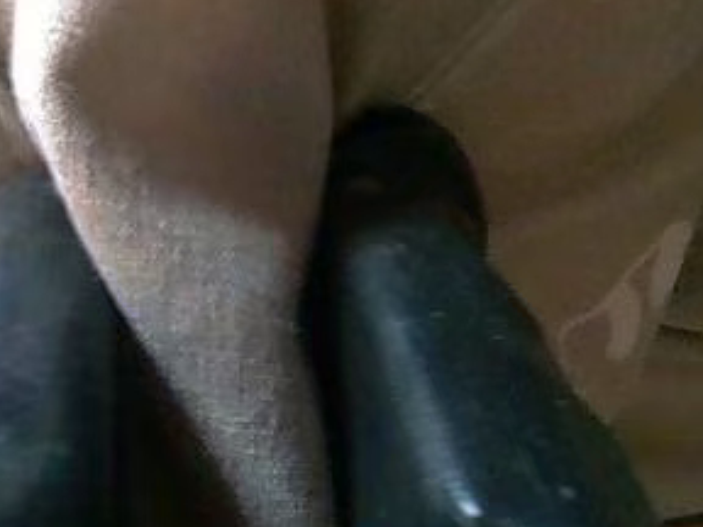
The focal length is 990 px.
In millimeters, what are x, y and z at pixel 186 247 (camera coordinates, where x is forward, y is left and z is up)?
(66, 11, 1)

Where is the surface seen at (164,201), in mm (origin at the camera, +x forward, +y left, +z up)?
(65, 13, 4)

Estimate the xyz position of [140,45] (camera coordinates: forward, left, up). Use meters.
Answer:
(0.062, 0.014, 0.014)

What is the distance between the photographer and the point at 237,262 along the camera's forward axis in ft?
0.220

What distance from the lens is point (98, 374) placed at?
5.9 cm

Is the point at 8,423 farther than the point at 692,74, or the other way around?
the point at 692,74

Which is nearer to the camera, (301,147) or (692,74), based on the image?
(301,147)

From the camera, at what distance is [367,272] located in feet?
0.224

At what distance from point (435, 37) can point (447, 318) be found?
0.102 feet

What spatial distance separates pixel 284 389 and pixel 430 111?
0.033 m

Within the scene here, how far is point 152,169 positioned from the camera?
6.5 cm

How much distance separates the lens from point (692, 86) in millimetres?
109

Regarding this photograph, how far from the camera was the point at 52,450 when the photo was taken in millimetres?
55

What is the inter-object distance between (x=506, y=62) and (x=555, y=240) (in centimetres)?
3.2

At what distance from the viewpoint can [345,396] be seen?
0.066 m

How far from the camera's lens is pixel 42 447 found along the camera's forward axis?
55mm

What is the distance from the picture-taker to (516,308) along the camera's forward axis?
0.066 meters

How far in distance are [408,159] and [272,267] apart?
0.017 meters
